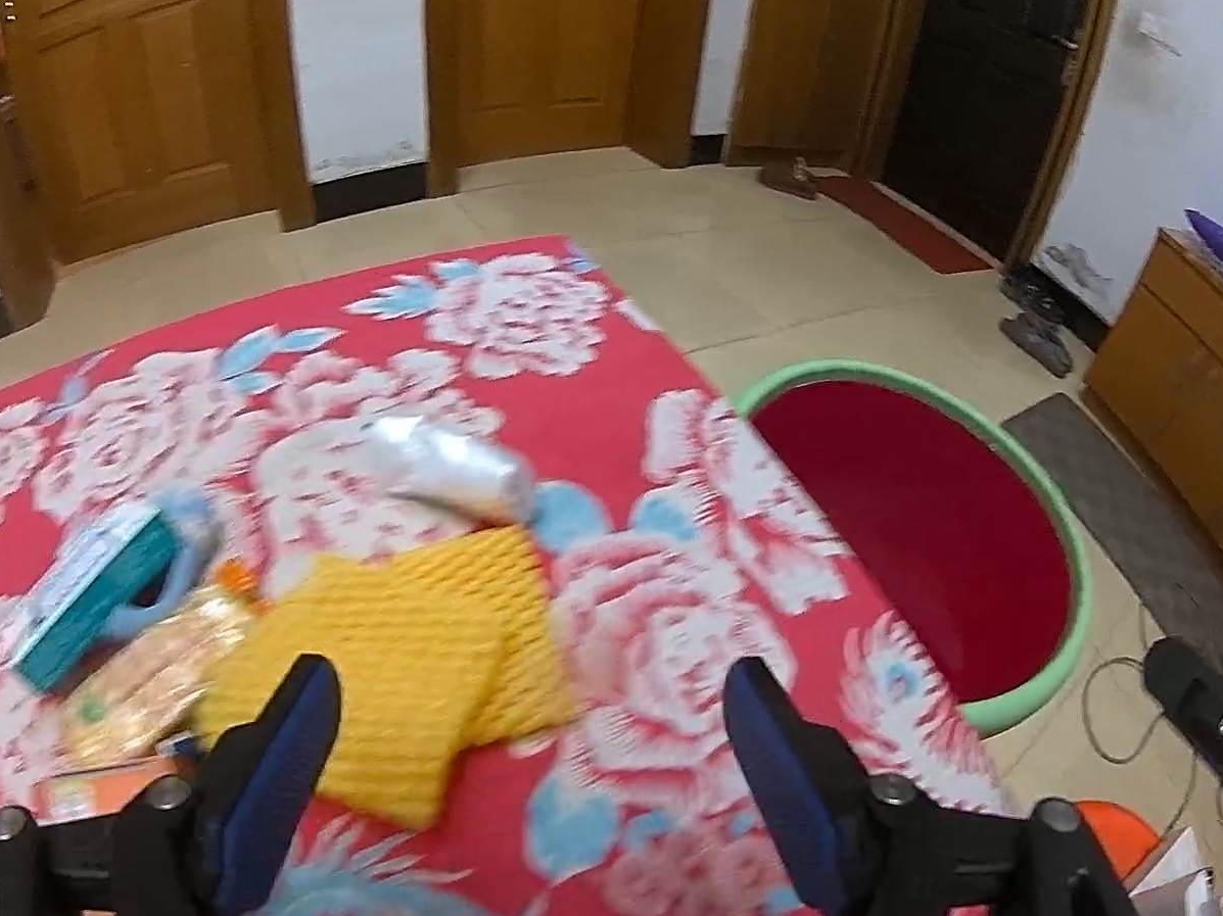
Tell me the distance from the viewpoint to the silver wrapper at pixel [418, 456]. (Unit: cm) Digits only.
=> 24.8
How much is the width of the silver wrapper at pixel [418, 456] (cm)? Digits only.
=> 2.9
